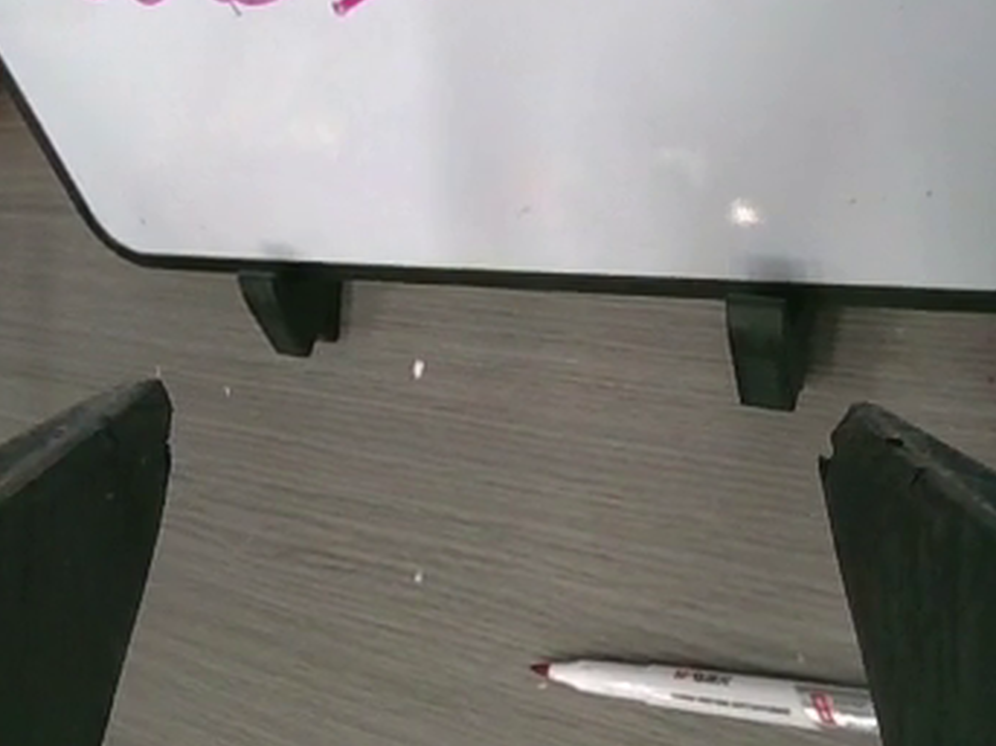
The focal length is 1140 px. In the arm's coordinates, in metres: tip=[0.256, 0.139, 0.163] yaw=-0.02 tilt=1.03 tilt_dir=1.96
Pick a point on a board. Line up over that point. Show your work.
Board: pixel (741, 24)
Going straight down, the gripper lands at: (804, 383)
Offset right in the image ≈ 0.002 m
Offset up in the image ≈ 0.071 m
Image right, in the arm's axes = (cos(yaw), sin(yaw)) = (cos(-0.02), sin(-0.02)) = (1.000, -0.020)
Image up, in the arm's axes = (-sin(yaw), cos(yaw)) = (0.020, 1.000)
Move = offset right × image right + offset up × image up = 0.002 × (1.000, -0.020) + 0.071 × (0.020, 1.000) = (0.003, 0.071) m
New position = tip + move = (0.256, 0.139) + (0.003, 0.071) = (0.259, 0.210) m
Distance to move = √(0.003² + 0.071²) = 0.071 m
Already lined up (within 0.02 m)? 0.071 ≥ 0.02, so no
